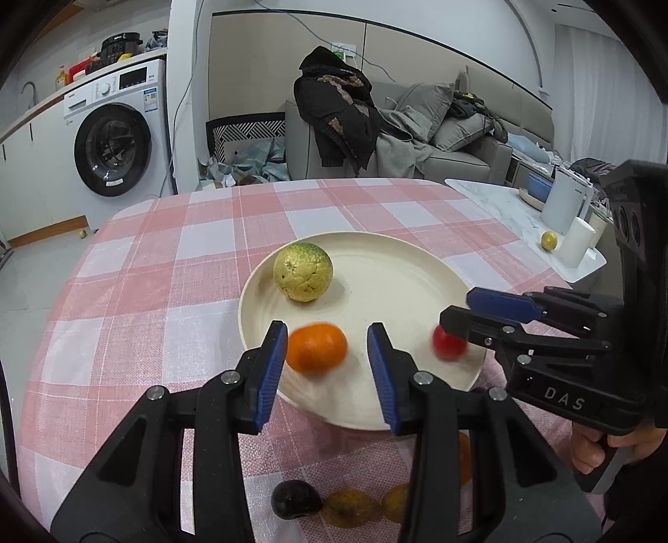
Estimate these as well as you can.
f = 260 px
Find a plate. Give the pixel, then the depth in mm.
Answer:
(443, 267), 273 mm
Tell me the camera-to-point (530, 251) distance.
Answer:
Around 401 mm.
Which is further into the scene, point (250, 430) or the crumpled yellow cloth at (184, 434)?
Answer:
I can't spot any crumpled yellow cloth.
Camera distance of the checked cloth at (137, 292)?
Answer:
Around 238 mm.
